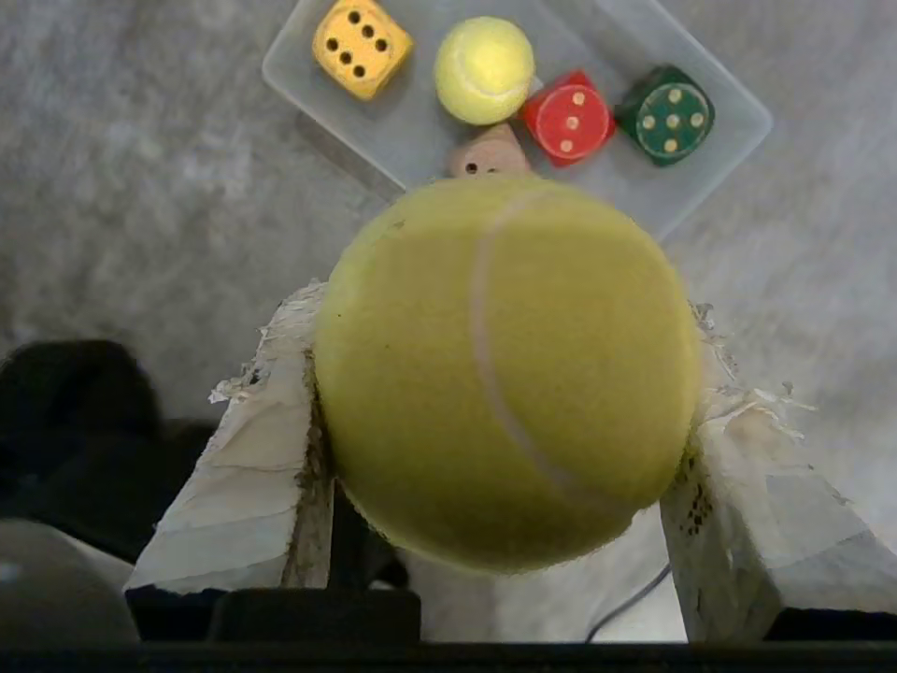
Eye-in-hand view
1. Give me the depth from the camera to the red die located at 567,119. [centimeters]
37.9 cm from the camera.
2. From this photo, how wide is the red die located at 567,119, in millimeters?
Roughly 47 mm.
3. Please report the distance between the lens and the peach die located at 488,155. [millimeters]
Estimated at 389 mm.
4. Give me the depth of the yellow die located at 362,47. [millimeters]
366 mm or so.
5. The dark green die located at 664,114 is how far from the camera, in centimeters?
Close to 37.6 cm.
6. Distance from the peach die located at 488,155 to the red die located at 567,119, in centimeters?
The distance is about 5.4 cm.
